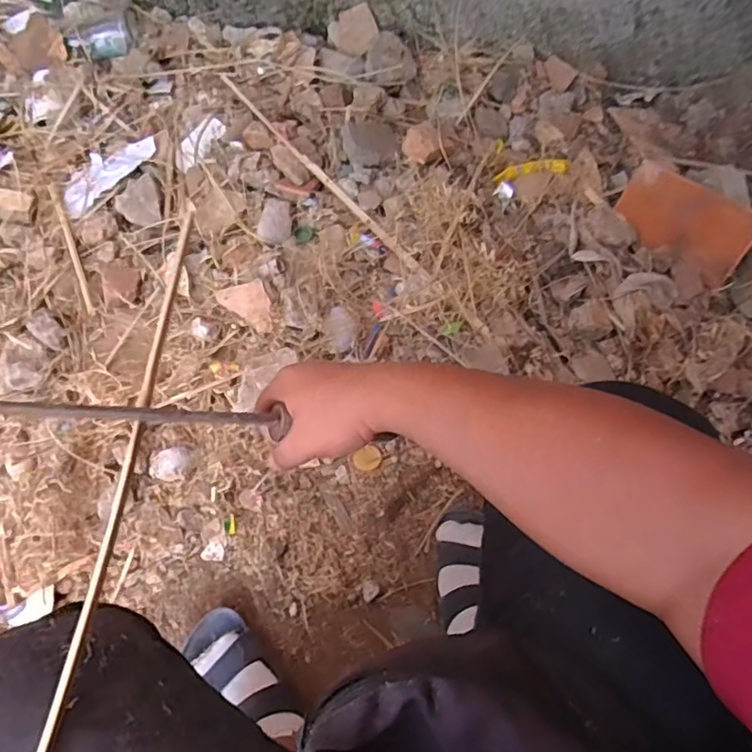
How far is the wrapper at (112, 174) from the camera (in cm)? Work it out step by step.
Opposite edges: (66, 208), (152, 136)
Real size ≈ 18.8 cm
Size in the image = √((152 − 66)² + (208 − 136)²) = 112 px
Focal length ≈ 570 px
Depth = focal length × real size / size in the image = 570 × 18.8 / 112 = 95.7 cm
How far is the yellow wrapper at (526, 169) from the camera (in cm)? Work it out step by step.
Opposite edges: (494, 177), (568, 167)
Real size ≈ 13.0 cm
Size in the image = √((568 − 494)² + (177 − 167)²) = 75 px
Depth = focal length × real size / size in the image = 570 × 13.0 / 75 = 98.8 cm
